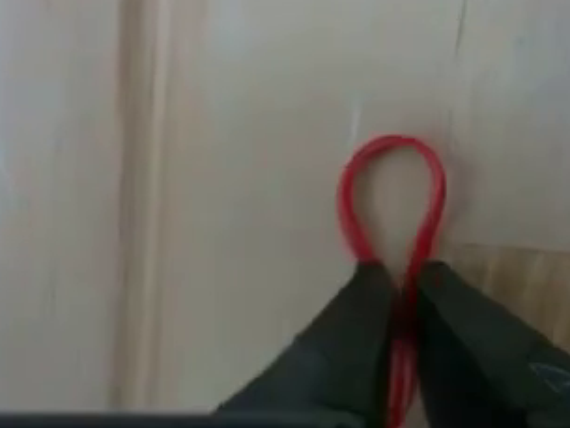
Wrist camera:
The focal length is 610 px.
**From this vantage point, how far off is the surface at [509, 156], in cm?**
Around 9.5 centimeters

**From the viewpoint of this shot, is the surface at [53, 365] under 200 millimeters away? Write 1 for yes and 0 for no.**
1

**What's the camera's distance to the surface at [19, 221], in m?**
Around 0.111 meters

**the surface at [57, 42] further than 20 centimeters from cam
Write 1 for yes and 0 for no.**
0

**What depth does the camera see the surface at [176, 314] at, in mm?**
Around 108 millimeters

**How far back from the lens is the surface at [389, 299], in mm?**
Around 90 millimeters

